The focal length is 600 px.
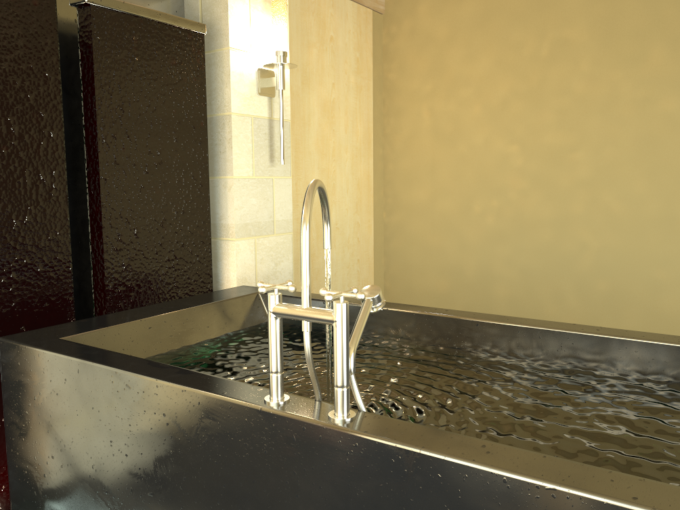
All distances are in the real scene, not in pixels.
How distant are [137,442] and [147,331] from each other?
61 centimetres

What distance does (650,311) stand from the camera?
3.86m

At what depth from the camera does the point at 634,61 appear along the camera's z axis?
375 cm

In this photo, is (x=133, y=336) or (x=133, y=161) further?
(x=133, y=161)

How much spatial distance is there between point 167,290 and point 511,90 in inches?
111

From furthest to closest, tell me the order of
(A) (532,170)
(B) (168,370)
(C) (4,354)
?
(A) (532,170) → (C) (4,354) → (B) (168,370)

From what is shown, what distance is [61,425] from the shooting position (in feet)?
5.42

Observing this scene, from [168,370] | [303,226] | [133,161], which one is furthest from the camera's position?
[133,161]

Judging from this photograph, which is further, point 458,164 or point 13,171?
point 458,164

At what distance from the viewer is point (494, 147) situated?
431 centimetres

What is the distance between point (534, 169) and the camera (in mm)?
4168

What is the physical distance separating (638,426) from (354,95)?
11.3 feet

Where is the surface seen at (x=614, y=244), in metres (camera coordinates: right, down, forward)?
(1.80, -0.07, 3.93)

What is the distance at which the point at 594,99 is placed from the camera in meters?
3.91

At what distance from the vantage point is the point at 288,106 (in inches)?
129

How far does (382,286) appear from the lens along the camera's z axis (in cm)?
493

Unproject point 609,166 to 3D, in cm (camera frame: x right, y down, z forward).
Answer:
(175, -58, 390)

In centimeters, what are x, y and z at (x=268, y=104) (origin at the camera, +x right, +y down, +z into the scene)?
(-37, -79, 313)

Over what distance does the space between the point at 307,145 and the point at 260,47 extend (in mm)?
988

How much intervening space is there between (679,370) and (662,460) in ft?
1.75

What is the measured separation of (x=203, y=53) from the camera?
9.07ft

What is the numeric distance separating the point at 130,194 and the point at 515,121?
9.19 ft

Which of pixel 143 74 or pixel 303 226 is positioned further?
pixel 143 74
